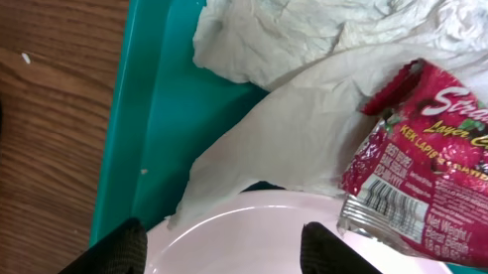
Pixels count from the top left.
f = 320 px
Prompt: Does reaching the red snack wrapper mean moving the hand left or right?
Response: right

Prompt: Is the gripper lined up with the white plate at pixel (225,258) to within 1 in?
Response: no

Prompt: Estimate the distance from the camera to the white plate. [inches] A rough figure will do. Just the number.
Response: 6

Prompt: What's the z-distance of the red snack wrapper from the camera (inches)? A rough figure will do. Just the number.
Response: 5

